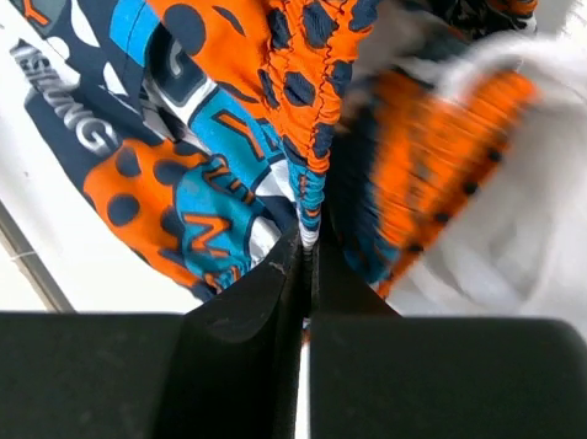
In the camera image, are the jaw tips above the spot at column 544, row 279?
yes
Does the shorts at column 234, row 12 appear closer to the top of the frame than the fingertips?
yes
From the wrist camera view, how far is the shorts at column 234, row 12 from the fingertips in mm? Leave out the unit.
67
